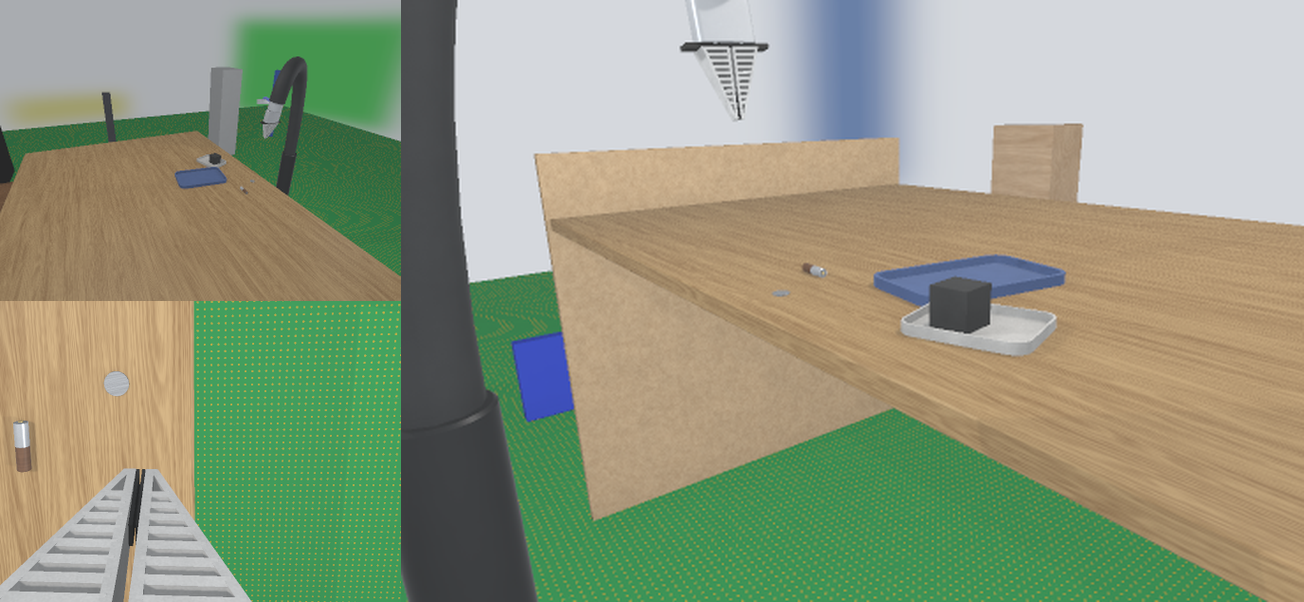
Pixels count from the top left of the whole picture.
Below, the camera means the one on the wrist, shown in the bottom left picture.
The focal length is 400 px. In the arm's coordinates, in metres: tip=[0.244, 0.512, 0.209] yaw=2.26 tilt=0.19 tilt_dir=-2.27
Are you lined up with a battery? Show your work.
Battery: at (22, 445)
Where the gripper would land: (166, 380)
Error right in the picture ≈ -0.140 m
Error up in the picture ≈ -0.066 m
Picture right, in the arm's axes = (cos(yaw), sin(yaw)) = (cos(2.26), sin(2.26)) = (-0.636, 0.772)
Picture up, in the arm's axes = (-sin(yaw), cos(yaw)) = (-0.772, -0.636)
Move = error right × picture right + error up × picture up = -0.140 × (-0.636, 0.772) + (-0.066) × (-0.772, -0.636) = (0.140, -0.066) m
Goal = tip + move = (0.244, 0.512) + (0.140, -0.066) = (0.384, 0.446) m
Length of the move = √(0.140² + (-0.066)²) = 0.155 m
Lined up (within 0.02 m)? 0.155 ≥ 0.02, so no
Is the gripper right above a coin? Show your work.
Coin: at (117, 383)
Where the gripper would land: (166, 380)
Error right in the picture ≈ -0.048 m
Error up in the picture ≈ -0.005 m
Picture right, in the arm's axes = (cos(yaw), sin(yaw)) = (cos(2.26), sin(2.26)) = (-0.636, 0.772)
Picture up, in the arm's axes = (-sin(yaw), cos(yaw)) = (-0.772, -0.636)
Move = error right × picture right + error up × picture up = -0.048 × (-0.636, 0.772) + (-0.005) × (-0.772, -0.636) = (0.034, -0.034) m
Goal = tip + move = (0.244, 0.512) + (0.034, -0.034) = (0.278, 0.478) m
Length of the move = √(0.034² + (-0.034)²) = 0.048 m
Lined up (within 0.02 m)? 0.048 ≥ 0.02, so no
